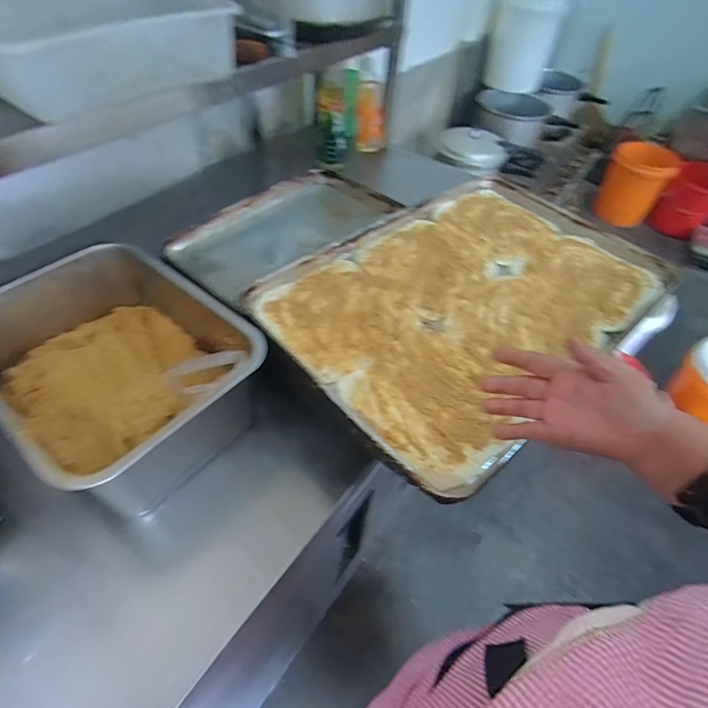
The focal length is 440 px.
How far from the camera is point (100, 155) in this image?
93.3 cm

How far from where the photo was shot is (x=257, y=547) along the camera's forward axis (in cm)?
66.4

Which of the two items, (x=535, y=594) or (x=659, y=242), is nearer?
(x=535, y=594)

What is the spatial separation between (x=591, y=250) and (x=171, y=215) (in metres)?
0.893

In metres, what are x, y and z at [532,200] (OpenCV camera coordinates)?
(0.346, -0.297, 0.852)

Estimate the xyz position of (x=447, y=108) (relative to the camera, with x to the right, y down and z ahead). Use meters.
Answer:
(0.376, -0.983, 1.763)

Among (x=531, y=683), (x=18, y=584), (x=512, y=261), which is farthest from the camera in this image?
(x=512, y=261)

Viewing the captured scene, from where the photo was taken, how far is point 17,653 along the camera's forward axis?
51.3cm

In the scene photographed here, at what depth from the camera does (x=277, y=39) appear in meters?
0.769

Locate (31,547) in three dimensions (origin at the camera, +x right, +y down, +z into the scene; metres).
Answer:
(-0.411, 0.247, 0.560)

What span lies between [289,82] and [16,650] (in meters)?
1.263

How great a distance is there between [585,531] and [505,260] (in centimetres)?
111.1

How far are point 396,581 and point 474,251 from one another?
0.942 m

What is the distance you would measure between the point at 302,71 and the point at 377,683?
5.141 feet

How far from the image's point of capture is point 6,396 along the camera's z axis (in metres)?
0.571

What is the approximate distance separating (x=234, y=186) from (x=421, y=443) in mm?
916

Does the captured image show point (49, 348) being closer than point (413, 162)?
Yes

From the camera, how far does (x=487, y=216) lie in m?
0.822

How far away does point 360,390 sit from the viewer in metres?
0.530

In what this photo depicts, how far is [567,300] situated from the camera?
2.222ft

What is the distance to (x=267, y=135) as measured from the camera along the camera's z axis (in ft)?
4.029

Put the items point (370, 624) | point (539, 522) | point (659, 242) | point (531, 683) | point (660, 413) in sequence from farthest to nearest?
point (659, 242)
point (539, 522)
point (370, 624)
point (660, 413)
point (531, 683)

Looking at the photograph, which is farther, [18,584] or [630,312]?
[630,312]
